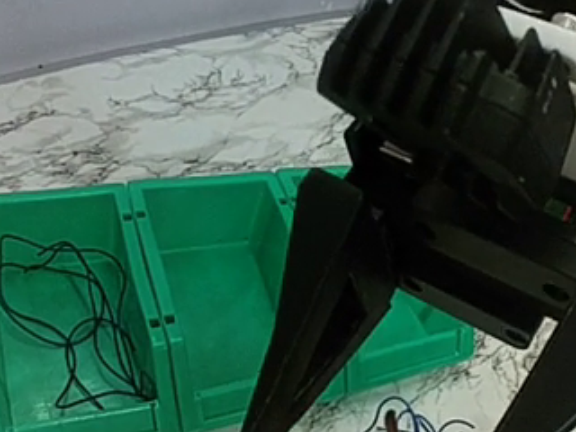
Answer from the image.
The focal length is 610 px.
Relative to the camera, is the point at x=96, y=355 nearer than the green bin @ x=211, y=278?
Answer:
Yes.
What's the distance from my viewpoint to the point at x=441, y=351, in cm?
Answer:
45.7 cm, roughly.
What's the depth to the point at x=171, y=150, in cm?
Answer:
Approximately 59.6 cm.
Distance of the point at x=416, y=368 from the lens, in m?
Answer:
The depth is 0.443 m.
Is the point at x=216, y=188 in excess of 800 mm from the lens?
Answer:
No.
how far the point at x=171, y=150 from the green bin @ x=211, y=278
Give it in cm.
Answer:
Approximately 16.0 cm.
